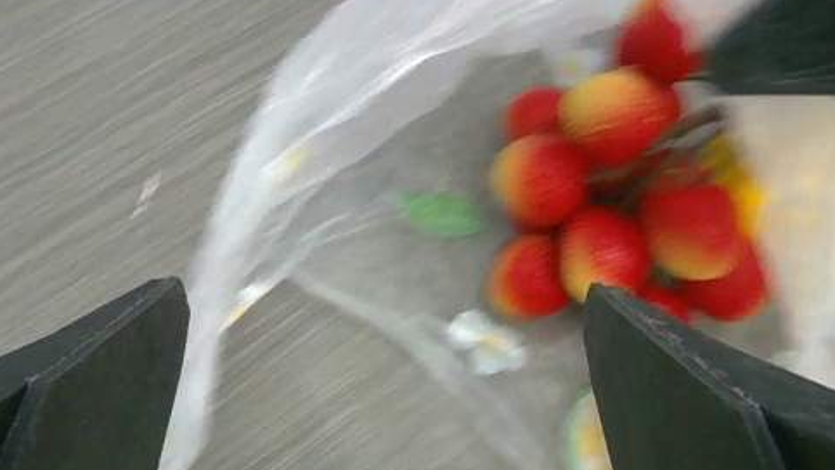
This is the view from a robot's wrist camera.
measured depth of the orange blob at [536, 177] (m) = 0.306
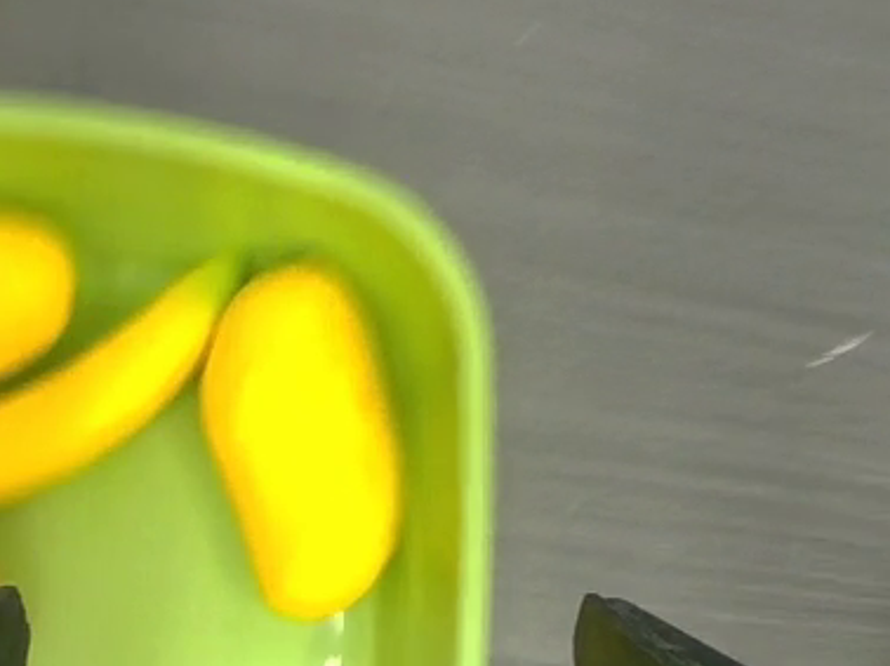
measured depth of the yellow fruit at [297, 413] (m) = 0.329
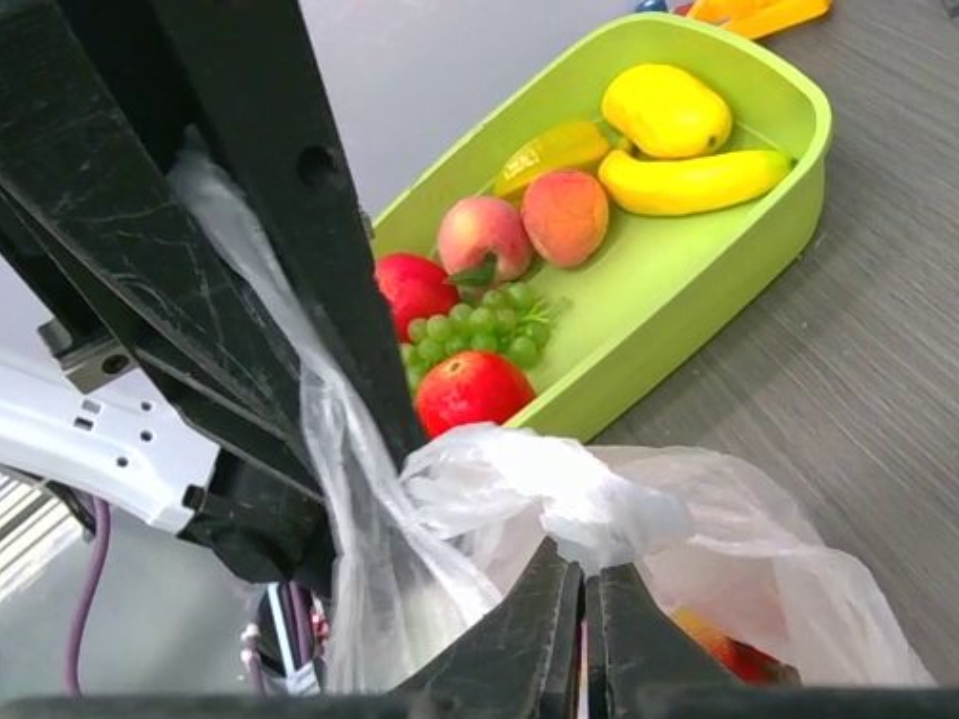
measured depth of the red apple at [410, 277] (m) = 0.614
